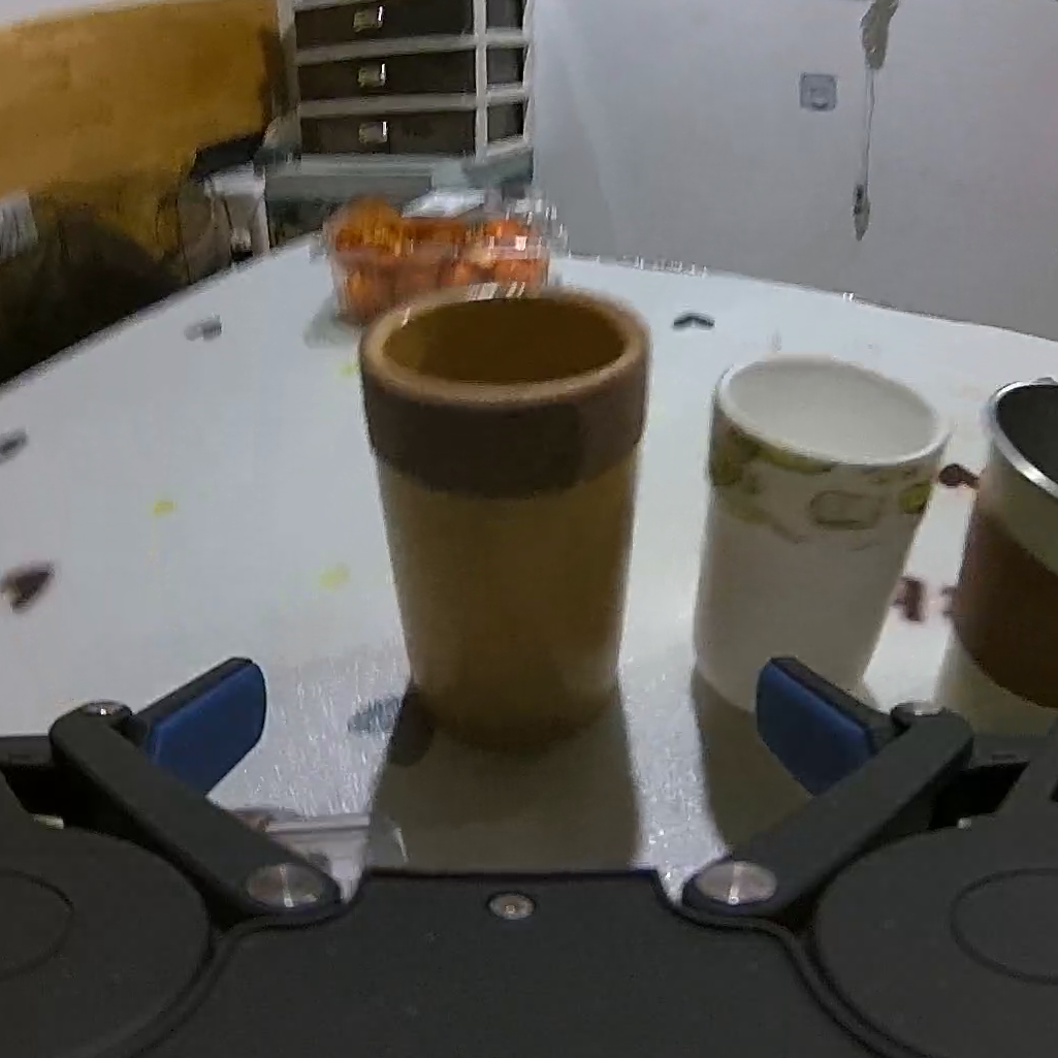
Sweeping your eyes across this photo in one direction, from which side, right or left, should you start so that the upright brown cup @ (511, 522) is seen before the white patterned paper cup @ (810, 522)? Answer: Left
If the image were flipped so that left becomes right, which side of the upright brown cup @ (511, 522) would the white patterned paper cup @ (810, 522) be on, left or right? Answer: Left
